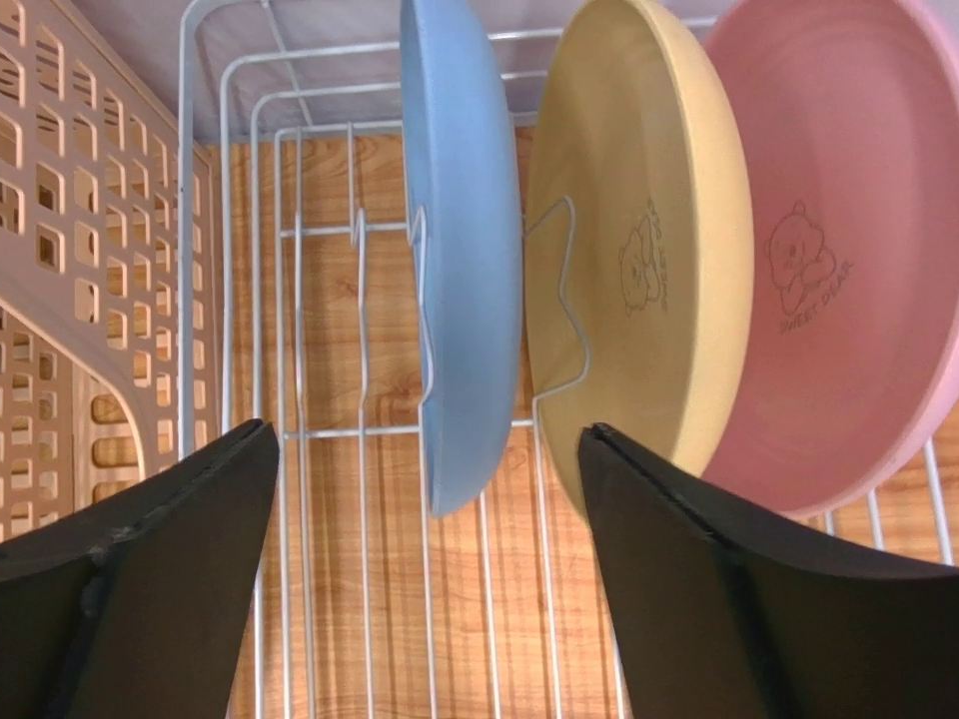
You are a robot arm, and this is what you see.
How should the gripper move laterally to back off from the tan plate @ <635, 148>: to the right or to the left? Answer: Left
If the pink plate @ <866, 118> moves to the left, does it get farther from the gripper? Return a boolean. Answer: False
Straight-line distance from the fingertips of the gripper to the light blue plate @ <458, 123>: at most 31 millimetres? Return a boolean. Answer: False
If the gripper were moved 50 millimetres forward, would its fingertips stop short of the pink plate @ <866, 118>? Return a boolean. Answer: True
